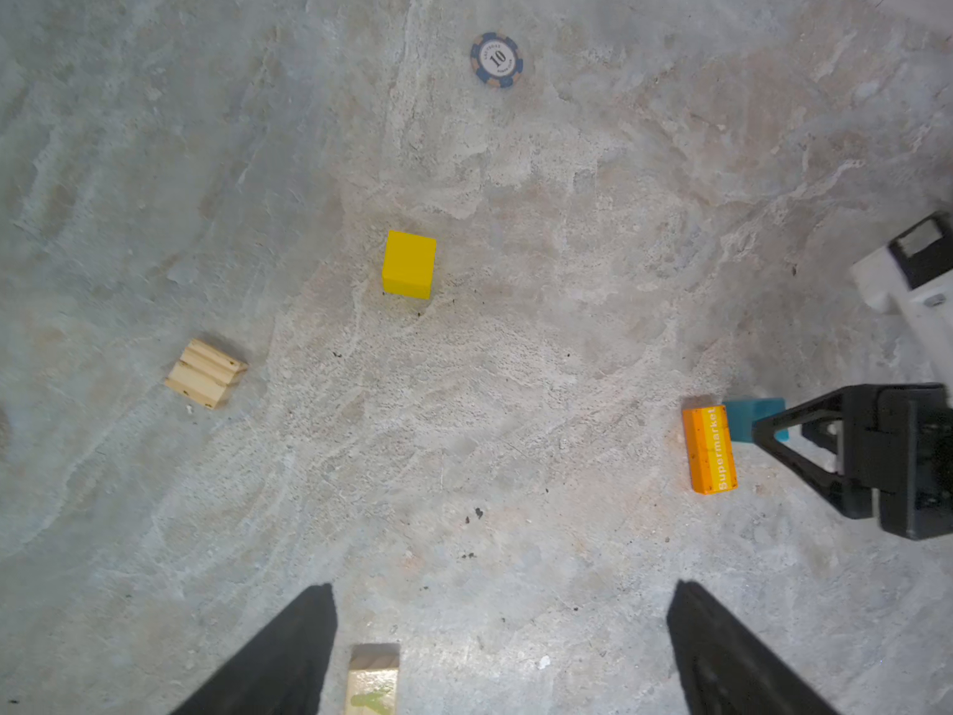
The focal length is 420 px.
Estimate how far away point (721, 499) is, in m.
0.320
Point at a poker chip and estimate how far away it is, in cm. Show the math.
Pixel: (496, 58)
Edge pixels: (470, 52), (522, 67)
Span in pixels = sqrt((522 - 470)**2 + (67 - 52)**2) = 54 px
Physical span ~ 4.1 cm
Depth = focal length * physical span / span in pixels = 420 * 4.1 / 54 = 31.9 cm
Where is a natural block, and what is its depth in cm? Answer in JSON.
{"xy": [206, 374], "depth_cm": 24.4}
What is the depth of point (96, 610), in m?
0.234
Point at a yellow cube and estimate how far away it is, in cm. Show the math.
Pixel: (409, 260)
Edge pixels: (384, 260), (433, 268)
Span in pixels = sqrt((433 - 384)**2 + (268 - 260)**2) = 50 px
Physical span ~ 3.0 cm
Depth = focal length * physical span / span in pixels = 420 * 3.0 / 50 = 25.2 cm
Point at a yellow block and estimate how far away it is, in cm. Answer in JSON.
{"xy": [707, 428], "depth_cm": 30.8}
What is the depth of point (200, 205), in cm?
26.6
